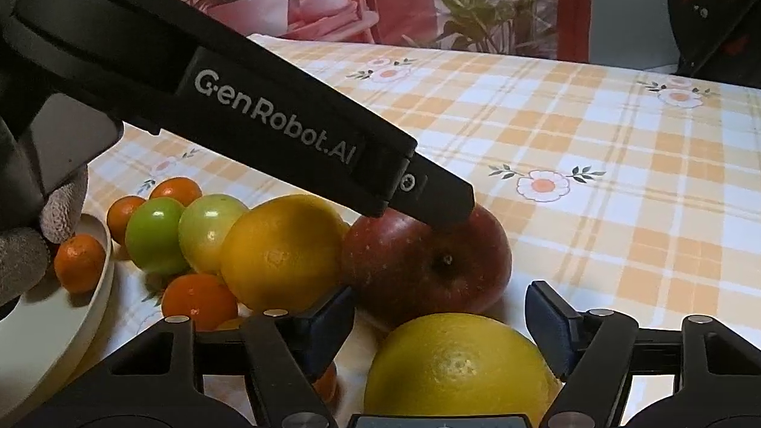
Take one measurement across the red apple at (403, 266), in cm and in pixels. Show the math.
Actual size ≈ 6.4 cm
Endpoints: (343, 277), (510, 247)
Size in the image = sqrt((510 - 343)^2 + (277 - 247)^2) = 170 px
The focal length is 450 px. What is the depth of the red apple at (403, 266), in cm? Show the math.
Depth = focal length * actual size / size in the image = 450 * 6.4 / 170 = 16.9 cm
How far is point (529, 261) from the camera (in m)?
0.215
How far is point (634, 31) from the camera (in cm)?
134.5
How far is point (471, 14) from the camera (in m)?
0.845
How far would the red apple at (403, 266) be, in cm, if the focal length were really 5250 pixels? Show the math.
Depth = focal length * actual size / size in the image = 5250 * 6.4 / 170 = 197.6 cm
